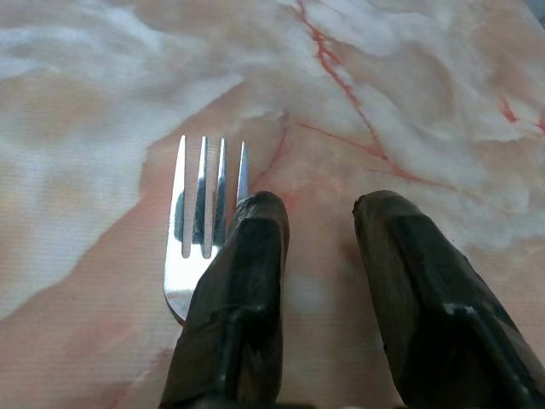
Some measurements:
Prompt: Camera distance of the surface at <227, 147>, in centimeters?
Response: About 12 centimeters from the camera.

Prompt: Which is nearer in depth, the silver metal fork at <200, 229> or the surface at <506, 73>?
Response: It's the silver metal fork at <200, 229>.

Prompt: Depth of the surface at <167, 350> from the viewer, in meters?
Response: Roughly 0.09 meters.

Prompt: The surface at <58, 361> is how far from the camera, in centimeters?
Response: Depth: 8 centimeters.

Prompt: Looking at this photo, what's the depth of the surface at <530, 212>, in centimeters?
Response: About 15 centimeters.

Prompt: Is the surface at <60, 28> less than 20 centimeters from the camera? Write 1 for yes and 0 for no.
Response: 1

